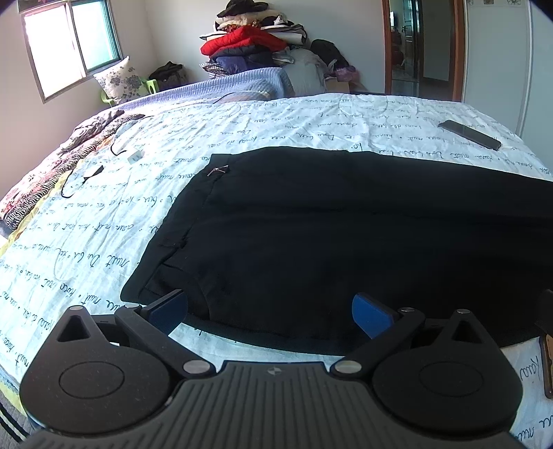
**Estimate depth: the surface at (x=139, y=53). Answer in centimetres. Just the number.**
212.1

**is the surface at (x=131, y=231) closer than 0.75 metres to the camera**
yes

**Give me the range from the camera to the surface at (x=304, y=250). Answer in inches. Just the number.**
10.5

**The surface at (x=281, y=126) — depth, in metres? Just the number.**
0.545

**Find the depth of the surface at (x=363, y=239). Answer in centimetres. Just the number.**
26.6

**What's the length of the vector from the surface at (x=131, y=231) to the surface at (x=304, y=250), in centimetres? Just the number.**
25.8

